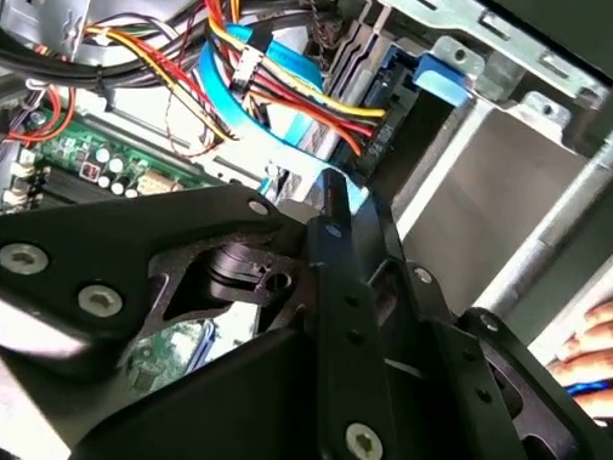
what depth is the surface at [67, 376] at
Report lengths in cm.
6.8 centimeters.
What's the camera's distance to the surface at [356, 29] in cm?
24.4 centimeters.
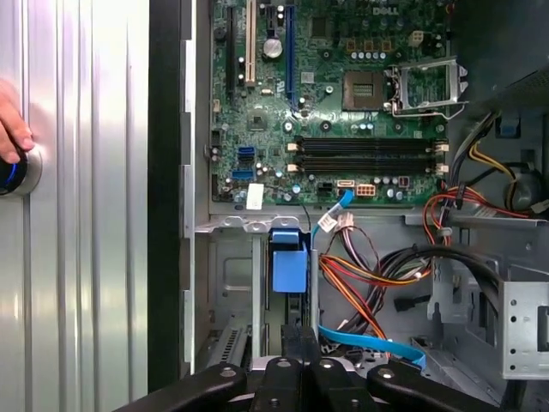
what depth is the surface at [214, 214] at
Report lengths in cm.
36.2 centimeters.
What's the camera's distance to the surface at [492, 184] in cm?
36.0 centimeters.
